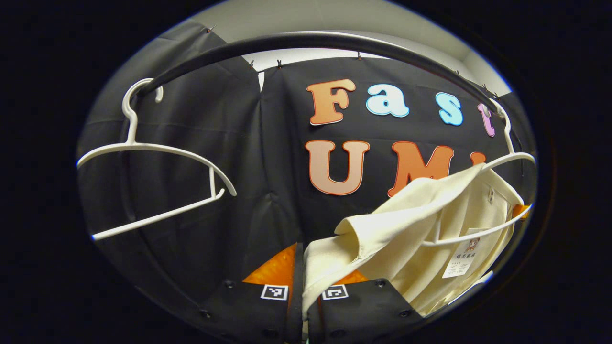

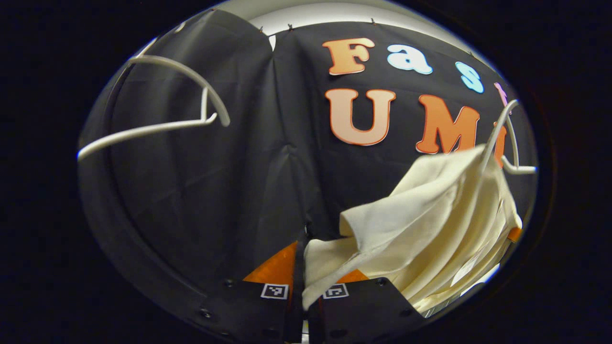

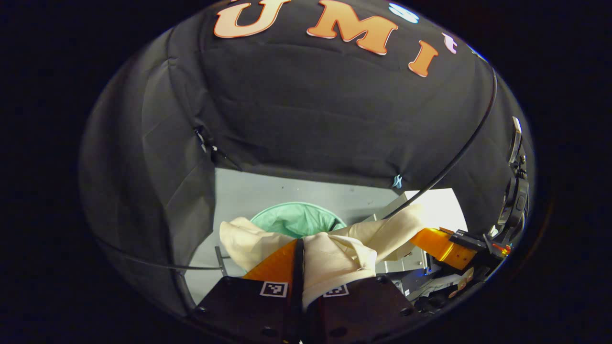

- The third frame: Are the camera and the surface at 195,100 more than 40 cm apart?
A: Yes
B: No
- A
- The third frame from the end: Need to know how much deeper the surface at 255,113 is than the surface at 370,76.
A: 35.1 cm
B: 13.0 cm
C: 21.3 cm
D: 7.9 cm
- C
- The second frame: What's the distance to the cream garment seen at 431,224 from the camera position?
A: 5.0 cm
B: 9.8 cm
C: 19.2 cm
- B
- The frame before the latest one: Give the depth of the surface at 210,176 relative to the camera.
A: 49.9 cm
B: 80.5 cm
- A
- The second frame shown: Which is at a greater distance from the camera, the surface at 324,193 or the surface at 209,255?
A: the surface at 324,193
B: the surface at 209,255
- A
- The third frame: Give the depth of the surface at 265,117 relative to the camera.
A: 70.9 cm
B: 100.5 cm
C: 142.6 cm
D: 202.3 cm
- A
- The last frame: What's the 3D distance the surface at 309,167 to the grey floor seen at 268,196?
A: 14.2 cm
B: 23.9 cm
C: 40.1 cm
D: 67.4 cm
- C
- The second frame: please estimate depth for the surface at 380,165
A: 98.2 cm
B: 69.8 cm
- B
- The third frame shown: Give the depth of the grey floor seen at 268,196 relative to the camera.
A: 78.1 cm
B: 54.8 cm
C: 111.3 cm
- C
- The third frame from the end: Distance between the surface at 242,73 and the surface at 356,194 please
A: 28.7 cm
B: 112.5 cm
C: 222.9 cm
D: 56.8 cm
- B
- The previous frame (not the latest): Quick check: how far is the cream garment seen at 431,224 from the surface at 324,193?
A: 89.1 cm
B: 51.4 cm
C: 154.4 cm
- A
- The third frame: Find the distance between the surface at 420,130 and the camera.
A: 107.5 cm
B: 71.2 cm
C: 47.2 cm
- B
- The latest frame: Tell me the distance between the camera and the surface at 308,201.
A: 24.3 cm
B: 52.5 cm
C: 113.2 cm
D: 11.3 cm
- C
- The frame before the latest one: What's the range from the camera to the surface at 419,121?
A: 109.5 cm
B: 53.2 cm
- B
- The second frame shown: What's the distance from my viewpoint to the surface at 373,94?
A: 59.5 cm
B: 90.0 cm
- A
